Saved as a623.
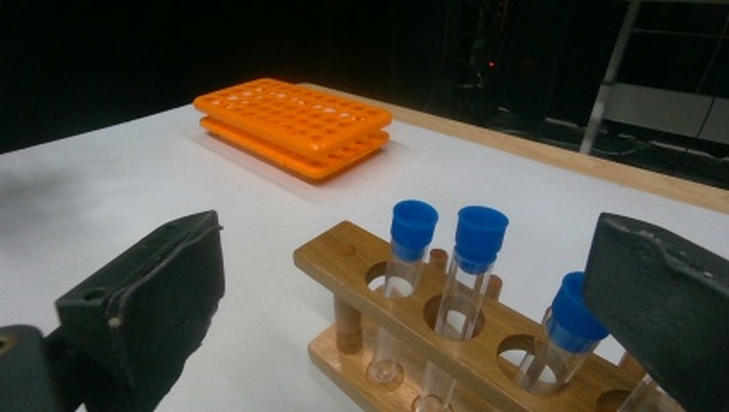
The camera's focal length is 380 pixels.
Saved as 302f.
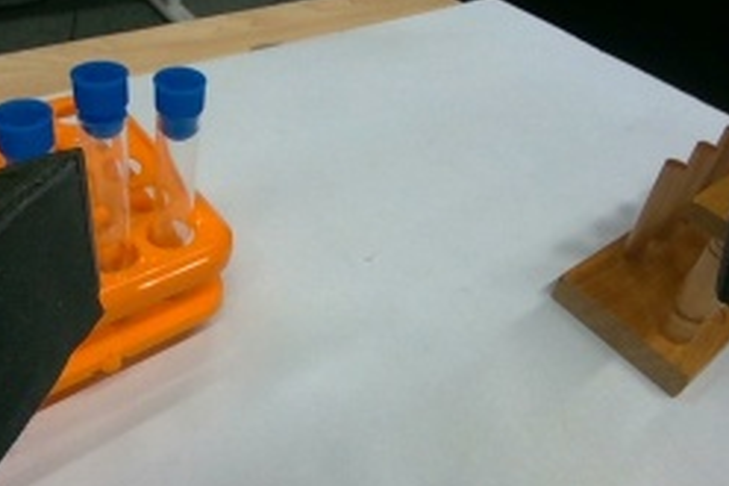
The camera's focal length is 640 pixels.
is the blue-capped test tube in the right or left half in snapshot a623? Right.
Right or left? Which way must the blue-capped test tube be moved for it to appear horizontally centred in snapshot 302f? Right.
